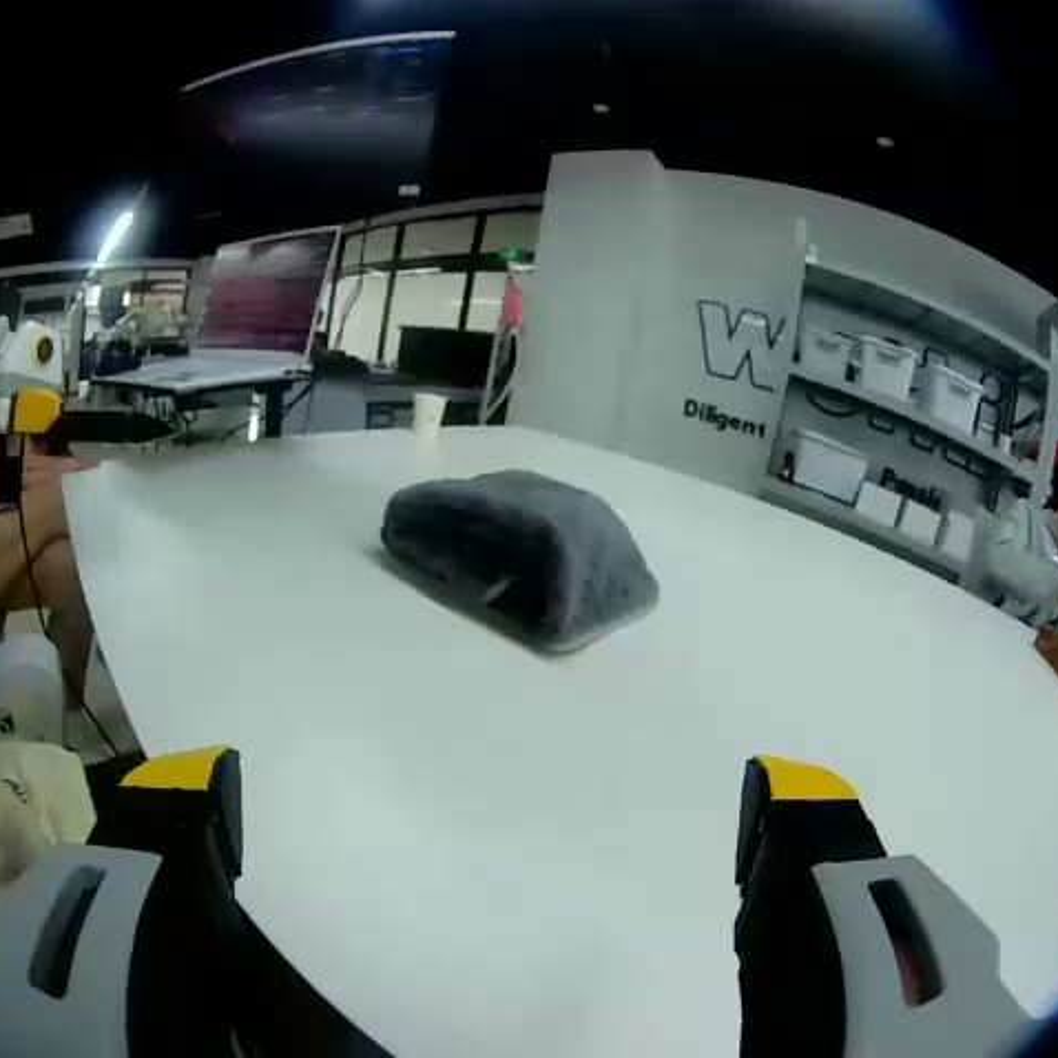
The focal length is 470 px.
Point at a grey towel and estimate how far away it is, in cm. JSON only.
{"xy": [523, 550], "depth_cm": 30.7}
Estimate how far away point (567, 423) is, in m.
2.83
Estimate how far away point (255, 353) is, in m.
0.68
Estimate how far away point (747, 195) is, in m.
1.85
